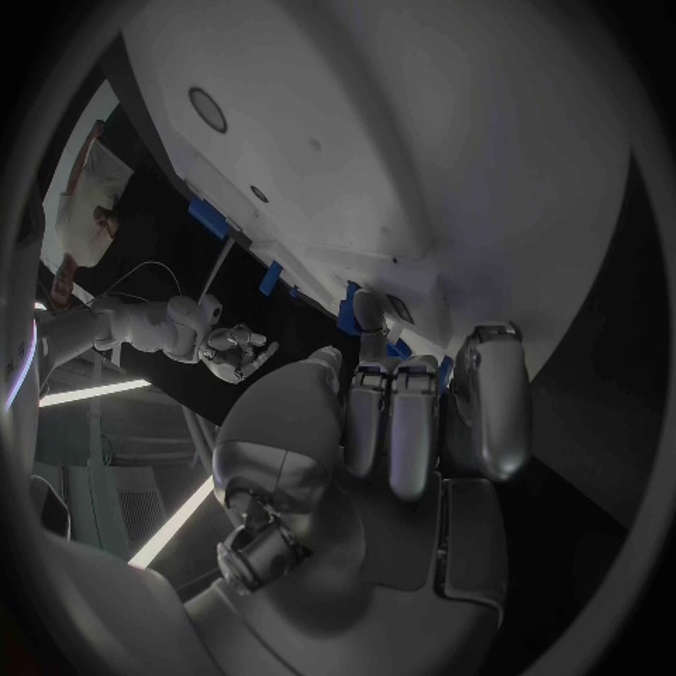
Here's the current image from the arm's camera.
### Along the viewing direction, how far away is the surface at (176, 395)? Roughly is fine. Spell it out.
One thousand forty-four millimetres

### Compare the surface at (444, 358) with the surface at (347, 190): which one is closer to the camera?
The surface at (347, 190)

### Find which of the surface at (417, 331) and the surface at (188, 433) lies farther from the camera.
The surface at (188, 433)

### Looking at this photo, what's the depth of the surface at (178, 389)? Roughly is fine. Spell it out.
One thousand forty-one millimetres

